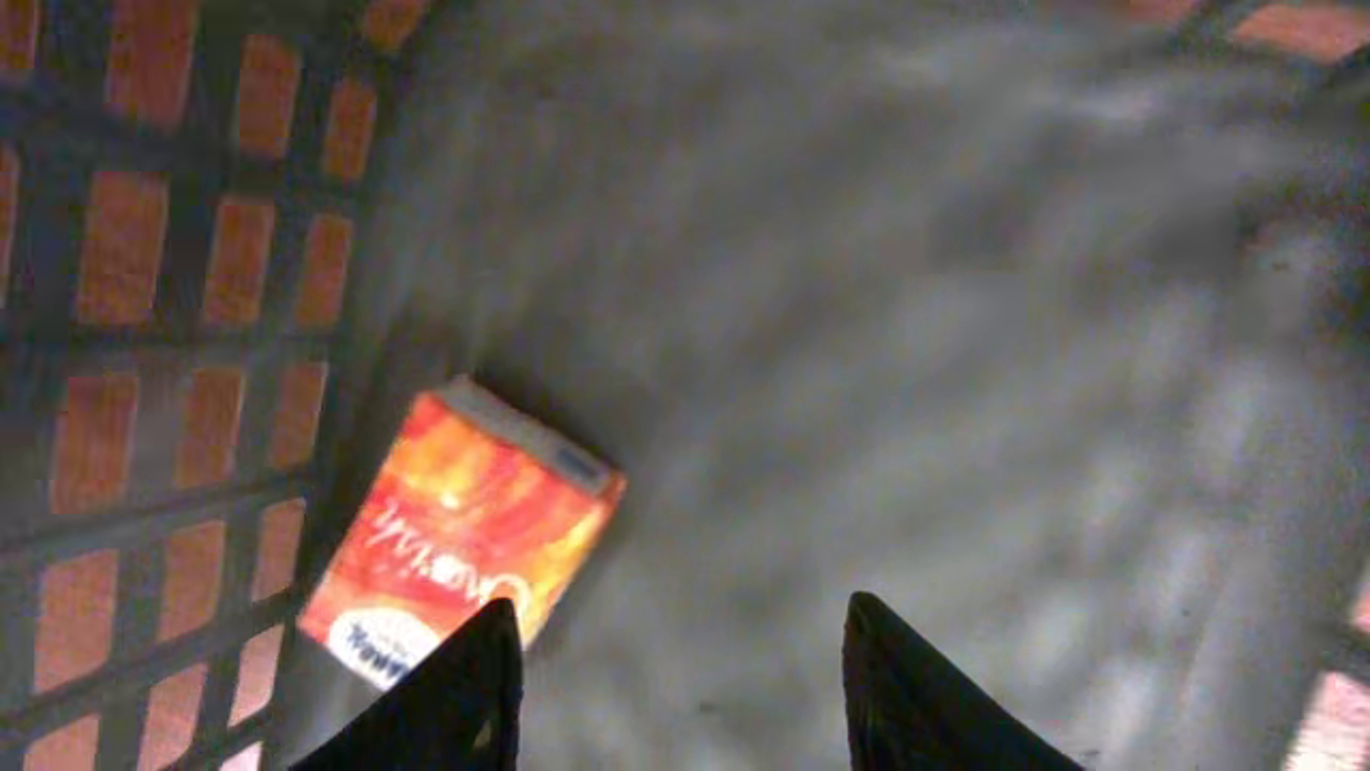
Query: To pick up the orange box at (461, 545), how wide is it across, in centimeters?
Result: 5.2
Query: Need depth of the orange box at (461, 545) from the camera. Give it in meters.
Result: 0.163
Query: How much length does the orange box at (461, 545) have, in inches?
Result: 3.0
